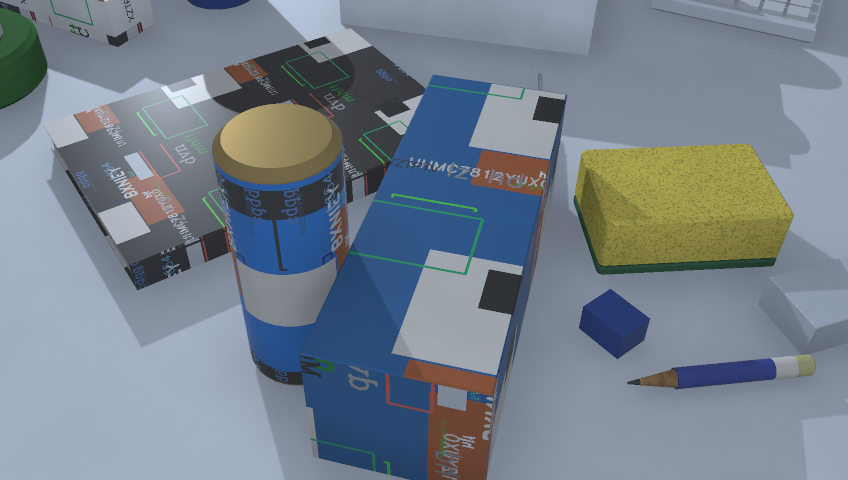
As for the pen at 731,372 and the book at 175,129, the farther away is the book.
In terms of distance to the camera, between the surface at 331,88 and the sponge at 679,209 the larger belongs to the surface at 331,88.
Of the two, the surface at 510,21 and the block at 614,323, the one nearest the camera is the block at 614,323.
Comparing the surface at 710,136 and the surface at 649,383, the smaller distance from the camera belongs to the surface at 649,383.
